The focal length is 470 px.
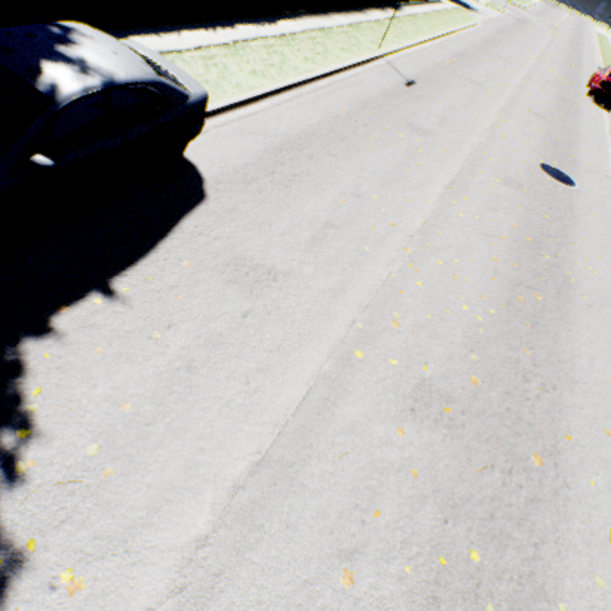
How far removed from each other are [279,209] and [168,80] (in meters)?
2.48

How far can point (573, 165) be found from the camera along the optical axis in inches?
573

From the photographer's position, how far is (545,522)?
530 centimetres

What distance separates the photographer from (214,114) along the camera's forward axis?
8.62m

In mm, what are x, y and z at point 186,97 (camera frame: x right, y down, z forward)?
(-1660, -2893, 6184)

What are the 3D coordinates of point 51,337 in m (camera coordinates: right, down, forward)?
(-2.43, 0.29, 4.51)

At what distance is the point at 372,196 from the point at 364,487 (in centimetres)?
540

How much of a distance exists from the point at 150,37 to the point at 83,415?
8.98m

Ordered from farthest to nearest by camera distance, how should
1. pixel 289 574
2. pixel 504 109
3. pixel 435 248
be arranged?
1. pixel 504 109
2. pixel 435 248
3. pixel 289 574

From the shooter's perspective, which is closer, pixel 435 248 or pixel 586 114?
pixel 435 248

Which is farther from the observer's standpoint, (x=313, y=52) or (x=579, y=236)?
(x=313, y=52)

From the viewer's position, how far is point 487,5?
131 ft

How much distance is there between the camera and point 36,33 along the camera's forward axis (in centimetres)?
489

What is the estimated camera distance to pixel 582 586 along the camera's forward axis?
499 cm

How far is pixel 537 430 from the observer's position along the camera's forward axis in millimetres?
6157

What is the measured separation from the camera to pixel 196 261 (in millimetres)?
5875

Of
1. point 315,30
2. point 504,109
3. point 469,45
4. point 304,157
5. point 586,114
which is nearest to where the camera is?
point 304,157

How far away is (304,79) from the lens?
37.0 feet

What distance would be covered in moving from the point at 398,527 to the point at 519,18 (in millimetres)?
51034

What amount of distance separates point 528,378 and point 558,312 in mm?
2110

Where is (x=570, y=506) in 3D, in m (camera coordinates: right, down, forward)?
(2.83, 2.10, 5.57)

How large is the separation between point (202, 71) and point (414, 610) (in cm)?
956

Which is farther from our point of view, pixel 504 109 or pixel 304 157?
pixel 504 109
